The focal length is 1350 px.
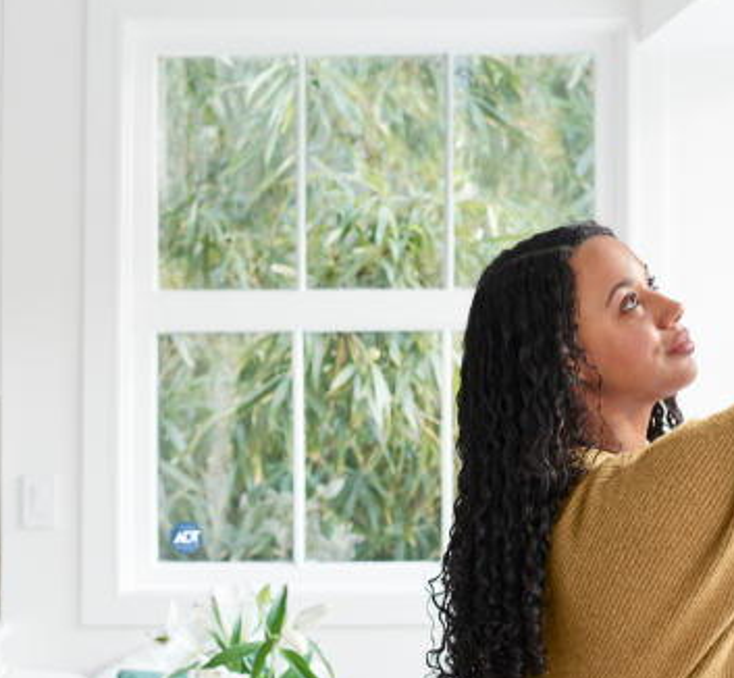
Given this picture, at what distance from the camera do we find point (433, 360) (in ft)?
10.1

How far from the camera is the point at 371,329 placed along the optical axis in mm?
3055

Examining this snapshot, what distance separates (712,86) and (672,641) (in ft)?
6.55

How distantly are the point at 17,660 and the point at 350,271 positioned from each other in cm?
113

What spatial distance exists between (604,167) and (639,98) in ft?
0.57

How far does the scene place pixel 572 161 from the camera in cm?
310

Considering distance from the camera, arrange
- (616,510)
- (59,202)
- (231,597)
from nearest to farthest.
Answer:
(616,510), (231,597), (59,202)

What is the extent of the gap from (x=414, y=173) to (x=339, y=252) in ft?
0.82

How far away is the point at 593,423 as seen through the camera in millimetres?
1370

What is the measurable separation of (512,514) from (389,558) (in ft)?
6.03

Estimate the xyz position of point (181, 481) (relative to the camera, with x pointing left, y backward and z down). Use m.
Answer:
(0.42, -3.11, 0.33)

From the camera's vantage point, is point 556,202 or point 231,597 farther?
point 556,202

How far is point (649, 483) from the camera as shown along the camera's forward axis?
123cm

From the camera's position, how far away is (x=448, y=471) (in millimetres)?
3098

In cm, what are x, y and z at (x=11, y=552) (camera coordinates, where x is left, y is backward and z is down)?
(78, -299, 47)

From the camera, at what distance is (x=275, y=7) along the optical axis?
2964mm

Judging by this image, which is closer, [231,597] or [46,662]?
[231,597]

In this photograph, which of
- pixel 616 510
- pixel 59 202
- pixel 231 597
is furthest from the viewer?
pixel 59 202

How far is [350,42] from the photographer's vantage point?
3.02 m

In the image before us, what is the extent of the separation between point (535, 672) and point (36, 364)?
6.19 feet

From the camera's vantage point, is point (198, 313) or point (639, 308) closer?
point (639, 308)

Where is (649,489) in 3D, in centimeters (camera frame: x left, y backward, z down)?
(-26, -123, 14)

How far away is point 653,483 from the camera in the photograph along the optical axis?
1.23m
